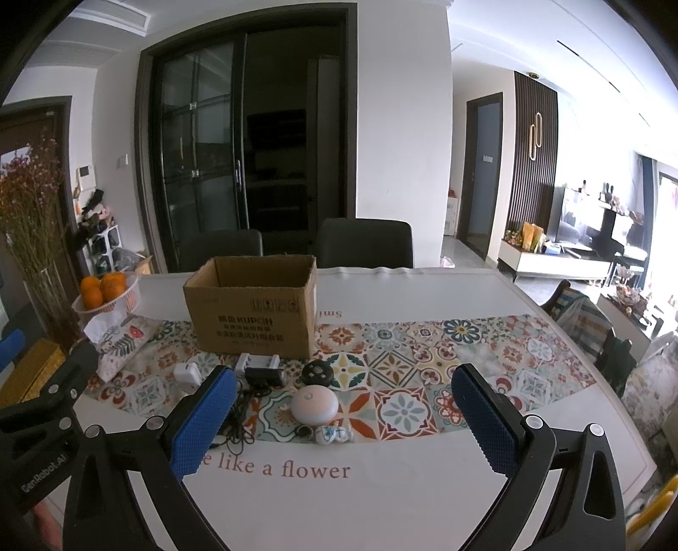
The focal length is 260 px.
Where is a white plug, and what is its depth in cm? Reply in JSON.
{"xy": [187, 375], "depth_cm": 37.1}
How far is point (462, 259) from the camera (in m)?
2.95
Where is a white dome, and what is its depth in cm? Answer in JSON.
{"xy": [315, 406], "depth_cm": 34.7}
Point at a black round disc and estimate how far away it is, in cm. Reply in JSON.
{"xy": [318, 373], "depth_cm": 41.2}
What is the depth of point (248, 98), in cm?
140.6
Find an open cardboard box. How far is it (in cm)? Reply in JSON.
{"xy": [254, 312], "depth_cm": 41.6}
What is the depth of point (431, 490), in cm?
25.1
